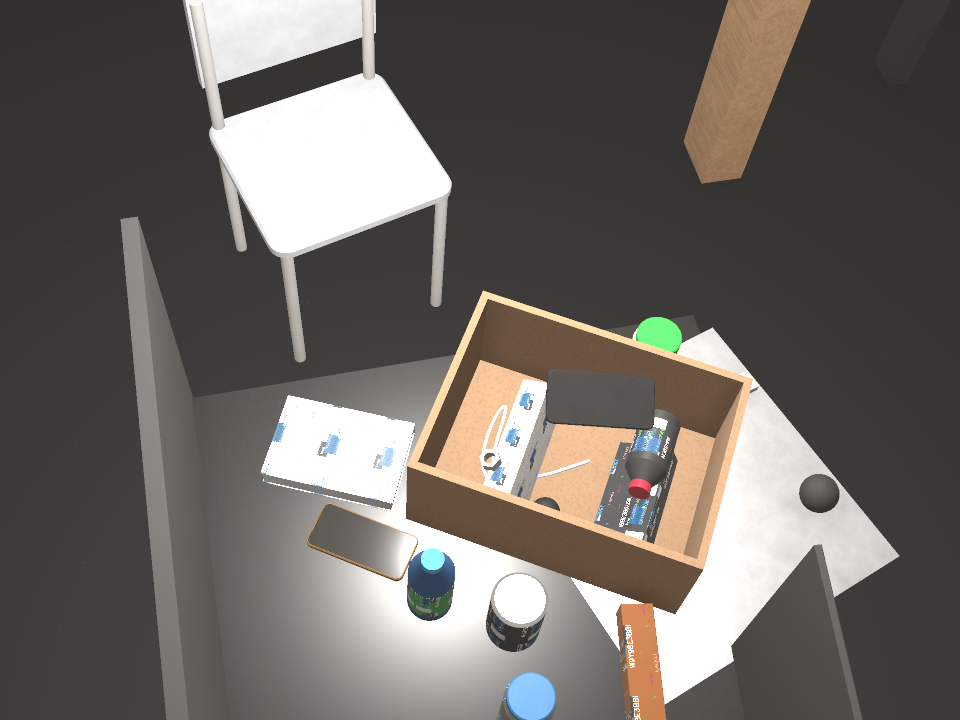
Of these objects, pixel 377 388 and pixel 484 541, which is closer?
pixel 484 541

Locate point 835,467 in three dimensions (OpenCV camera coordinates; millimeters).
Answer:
(865, 262, 2762)

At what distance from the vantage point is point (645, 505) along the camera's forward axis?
5.195 feet

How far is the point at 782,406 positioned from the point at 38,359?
1.843 m

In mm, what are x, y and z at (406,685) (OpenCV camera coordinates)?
(-97, 430, 1499)

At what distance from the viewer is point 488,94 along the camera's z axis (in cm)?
333.8

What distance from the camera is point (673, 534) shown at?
1.632 m

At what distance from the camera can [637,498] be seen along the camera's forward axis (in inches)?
62.82

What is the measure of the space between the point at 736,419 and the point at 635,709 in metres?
0.407

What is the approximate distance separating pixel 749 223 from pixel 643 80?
1.936 feet

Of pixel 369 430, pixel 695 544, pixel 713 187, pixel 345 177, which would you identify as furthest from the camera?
pixel 713 187

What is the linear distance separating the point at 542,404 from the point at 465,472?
0.518ft

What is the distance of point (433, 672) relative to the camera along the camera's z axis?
1.510 m

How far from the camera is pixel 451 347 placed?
287.1 cm

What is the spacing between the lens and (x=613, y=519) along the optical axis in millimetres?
1589

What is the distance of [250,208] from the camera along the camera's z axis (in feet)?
8.153

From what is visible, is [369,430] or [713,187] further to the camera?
[713,187]
